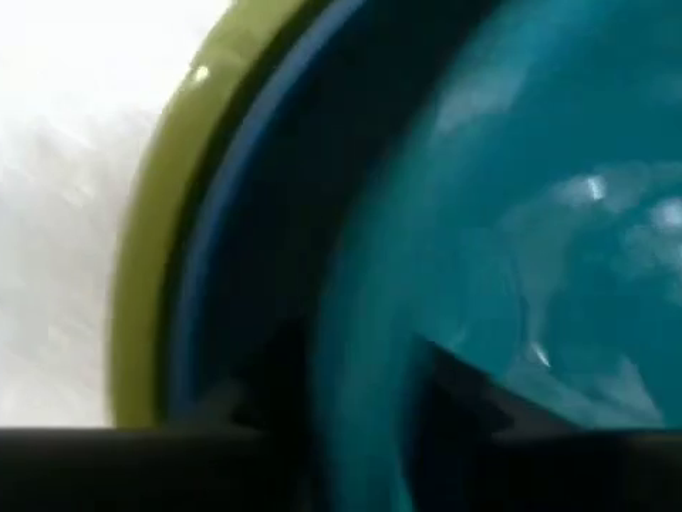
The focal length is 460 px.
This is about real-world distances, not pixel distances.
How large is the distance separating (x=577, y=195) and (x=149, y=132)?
0.442ft

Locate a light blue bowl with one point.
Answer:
(469, 242)

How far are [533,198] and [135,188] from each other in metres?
0.125

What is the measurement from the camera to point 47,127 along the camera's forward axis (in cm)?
13.4

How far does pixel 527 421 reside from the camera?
0.207ft

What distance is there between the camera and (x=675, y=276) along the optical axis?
150 millimetres

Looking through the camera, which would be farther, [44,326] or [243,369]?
[44,326]

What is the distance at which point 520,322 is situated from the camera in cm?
14.5

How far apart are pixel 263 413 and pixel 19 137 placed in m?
0.124

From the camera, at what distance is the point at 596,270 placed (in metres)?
0.149

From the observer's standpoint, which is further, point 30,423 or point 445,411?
point 30,423

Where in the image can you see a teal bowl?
[526,185]

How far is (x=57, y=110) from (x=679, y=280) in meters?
0.198

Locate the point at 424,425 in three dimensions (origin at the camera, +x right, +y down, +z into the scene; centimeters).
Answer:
(1.4, 2.9, 7.9)

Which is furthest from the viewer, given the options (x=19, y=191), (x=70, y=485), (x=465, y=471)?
(x=19, y=191)

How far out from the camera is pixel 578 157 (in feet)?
0.476

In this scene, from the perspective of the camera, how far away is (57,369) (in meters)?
0.146

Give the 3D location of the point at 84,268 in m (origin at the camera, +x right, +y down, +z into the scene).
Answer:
(-0.084, 0.004, 0.144)

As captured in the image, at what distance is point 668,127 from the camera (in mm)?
145
